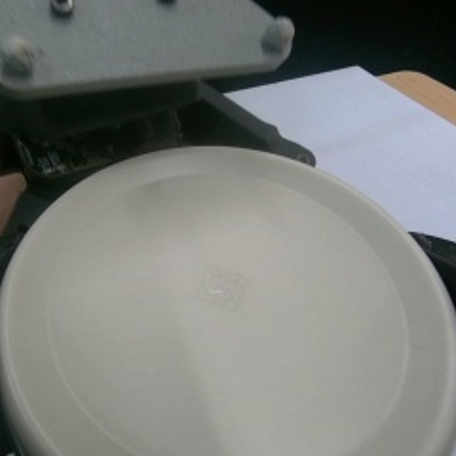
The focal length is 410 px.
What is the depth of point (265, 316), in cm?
6.8
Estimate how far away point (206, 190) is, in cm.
8.5
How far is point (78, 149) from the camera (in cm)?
11.6
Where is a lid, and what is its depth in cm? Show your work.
Pixel: (227, 323)
Edge pixels: (0, 301), (449, 301)
Size in the image = 449 − 0 = 449 px
True size ≈ 7.5 cm
Depth = focal length × true size / size in the image = 410 × 7.5 / 449 = 6.8 cm
